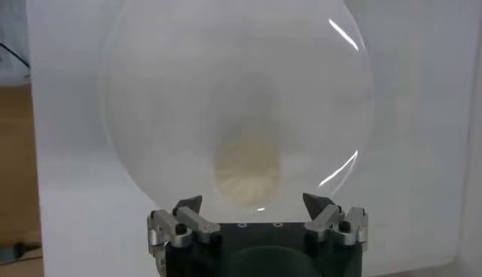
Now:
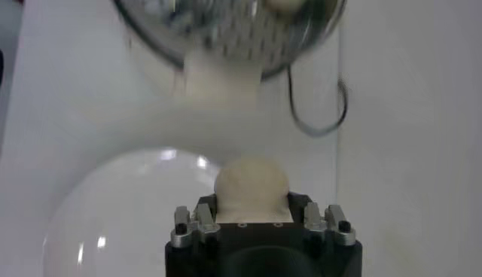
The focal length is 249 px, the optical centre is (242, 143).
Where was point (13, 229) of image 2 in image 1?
[59, 70]
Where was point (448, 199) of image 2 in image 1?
out of view
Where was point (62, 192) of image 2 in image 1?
[112, 23]
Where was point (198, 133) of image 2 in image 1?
out of view
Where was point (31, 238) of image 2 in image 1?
[82, 84]
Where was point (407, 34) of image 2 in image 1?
out of view
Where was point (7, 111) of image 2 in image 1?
out of view
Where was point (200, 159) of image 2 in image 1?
out of view
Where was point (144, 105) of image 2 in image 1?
out of view
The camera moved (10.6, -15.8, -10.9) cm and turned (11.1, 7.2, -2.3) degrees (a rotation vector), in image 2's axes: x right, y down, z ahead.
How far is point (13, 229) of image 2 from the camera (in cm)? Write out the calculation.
Same point in image 1: (59, 70)
Lens distortion: small
Corrected for the turn = (59, 70) rotated by (-11.1, -7.2, 2.3) degrees = (18, 107)
Disparity in y = 107 - 229 = -122 px
Pixels from centre = 107 - 143 = -36 px
Depth = (focal length * move down - pixels from centre * move ahead) / disparity = (249 * (-15.8) - (-36) * (-10.9)) / (-122) = (-3934.2 - 392.4) / (-122) = -4326.6 / (-122) = 35.5 cm
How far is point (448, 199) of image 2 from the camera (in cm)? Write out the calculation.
Same point in image 1: out of view, so can't triangulate
Depth by eye: about 66.0 cm
